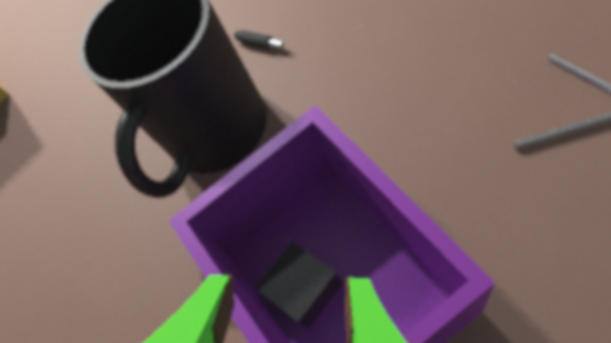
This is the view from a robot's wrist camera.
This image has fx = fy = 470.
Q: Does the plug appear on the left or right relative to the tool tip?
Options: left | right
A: left
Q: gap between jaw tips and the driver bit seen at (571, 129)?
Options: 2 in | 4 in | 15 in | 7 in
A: 7 in
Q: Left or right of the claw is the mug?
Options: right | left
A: left
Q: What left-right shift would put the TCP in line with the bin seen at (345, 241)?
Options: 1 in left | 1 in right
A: 1 in right
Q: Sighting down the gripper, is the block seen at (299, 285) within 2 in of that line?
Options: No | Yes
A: Yes
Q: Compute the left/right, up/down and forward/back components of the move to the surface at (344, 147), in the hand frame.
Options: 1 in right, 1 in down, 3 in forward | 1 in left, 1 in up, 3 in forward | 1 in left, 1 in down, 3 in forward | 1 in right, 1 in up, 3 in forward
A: 1 in right, 1 in up, 3 in forward
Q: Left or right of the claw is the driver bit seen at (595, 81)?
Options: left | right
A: right
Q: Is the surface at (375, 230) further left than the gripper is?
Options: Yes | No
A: No
